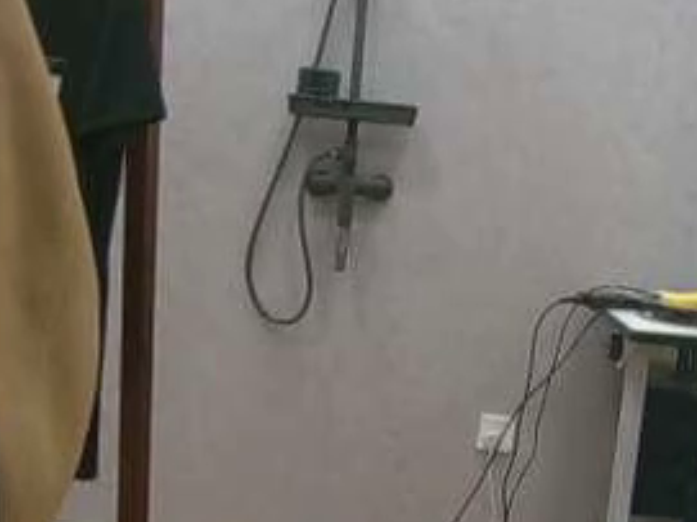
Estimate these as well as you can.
How far is the spot at pixel (x=273, y=433) from where the picture was taken (m)? Answer in JSON.
Answer: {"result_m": 2.06}
quick q: the spot at pixel (x=320, y=459) under 5.1 metres from the cam? Answer in JSON.
Answer: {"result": true}
Determine the distance from the spot at pixel (x=348, y=325) to the spot at pixel (x=320, y=459). Measure in m. Answer in JSON.
Answer: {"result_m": 0.31}
Give me the depth of the spot at pixel (x=286, y=32). Measure in m. Answer in JSON.
Answer: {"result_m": 1.98}
